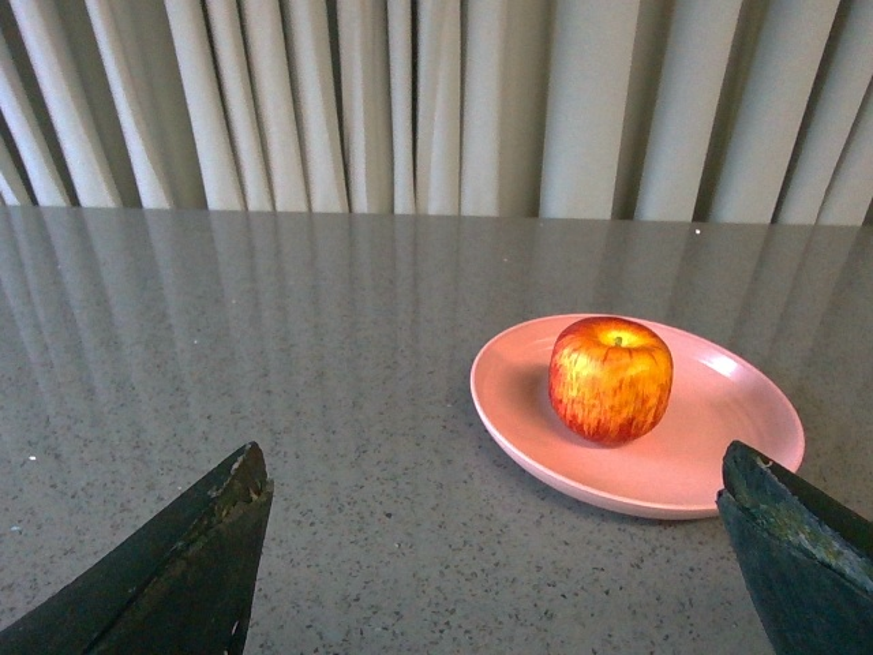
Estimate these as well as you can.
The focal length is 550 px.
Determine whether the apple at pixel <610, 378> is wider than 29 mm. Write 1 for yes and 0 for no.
1

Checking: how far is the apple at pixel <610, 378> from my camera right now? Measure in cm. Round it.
roughly 29 cm

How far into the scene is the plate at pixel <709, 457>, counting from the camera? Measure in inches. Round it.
roughly 13 in

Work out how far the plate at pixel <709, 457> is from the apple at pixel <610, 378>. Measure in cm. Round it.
roughly 9 cm

